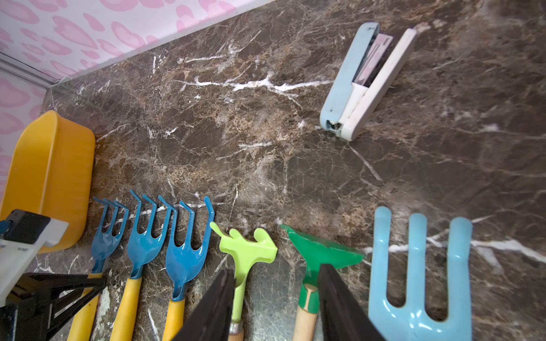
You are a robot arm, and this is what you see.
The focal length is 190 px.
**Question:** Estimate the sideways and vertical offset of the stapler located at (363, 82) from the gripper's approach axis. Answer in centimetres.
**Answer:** The in-plane displacement from the gripper axis to the stapler located at (363, 82) amounts to 8.0 centimetres to the right and 7.7 centimetres up.

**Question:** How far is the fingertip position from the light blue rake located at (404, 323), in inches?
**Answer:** 5.2 inches from the fingertips.

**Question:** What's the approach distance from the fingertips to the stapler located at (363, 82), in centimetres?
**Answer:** 13.4 centimetres from the fingertips.

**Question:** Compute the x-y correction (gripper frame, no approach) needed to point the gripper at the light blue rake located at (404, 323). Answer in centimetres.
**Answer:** Move the gripper 10.1 centimetres to the right and 8.1 centimetres down.

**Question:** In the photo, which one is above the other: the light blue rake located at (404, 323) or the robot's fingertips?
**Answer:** The robot's fingertips appear above the light blue rake located at (404, 323) in the photo.

